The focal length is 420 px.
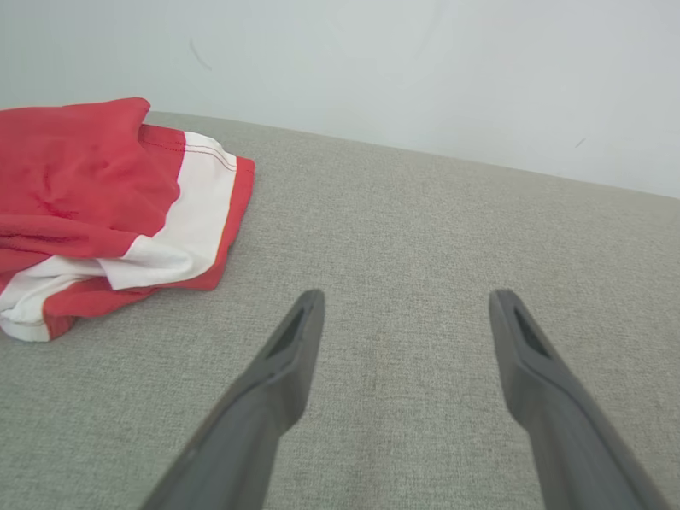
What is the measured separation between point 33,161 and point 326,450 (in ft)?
0.700

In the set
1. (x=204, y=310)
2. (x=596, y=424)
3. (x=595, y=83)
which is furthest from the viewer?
(x=595, y=83)

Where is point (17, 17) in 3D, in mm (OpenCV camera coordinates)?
(-410, -303, 569)

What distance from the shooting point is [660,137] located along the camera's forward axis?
568mm

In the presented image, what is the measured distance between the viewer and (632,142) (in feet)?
1.893

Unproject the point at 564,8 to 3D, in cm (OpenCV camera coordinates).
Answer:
(28.4, -31.7, 48.9)

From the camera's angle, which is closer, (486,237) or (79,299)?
(79,299)

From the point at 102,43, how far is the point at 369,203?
0.474 metres

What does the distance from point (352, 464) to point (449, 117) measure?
1.707 ft

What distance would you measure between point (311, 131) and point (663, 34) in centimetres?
50.1

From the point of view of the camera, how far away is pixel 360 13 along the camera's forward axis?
1.717 feet

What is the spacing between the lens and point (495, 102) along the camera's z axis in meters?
0.567

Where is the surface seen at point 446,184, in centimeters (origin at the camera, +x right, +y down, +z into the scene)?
(9.9, -6.6, 38.1)

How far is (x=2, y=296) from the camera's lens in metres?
0.208

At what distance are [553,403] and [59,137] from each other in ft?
0.950

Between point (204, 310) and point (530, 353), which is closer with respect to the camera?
point (530, 353)

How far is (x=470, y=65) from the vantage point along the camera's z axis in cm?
54.3

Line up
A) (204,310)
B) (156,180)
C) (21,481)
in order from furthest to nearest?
(156,180)
(204,310)
(21,481)

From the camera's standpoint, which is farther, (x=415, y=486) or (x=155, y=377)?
(x=155, y=377)

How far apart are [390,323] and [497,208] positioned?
7.01 inches

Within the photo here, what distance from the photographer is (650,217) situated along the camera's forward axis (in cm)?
39.0

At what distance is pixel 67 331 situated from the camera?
8.90 inches

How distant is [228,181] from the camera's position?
0.323m
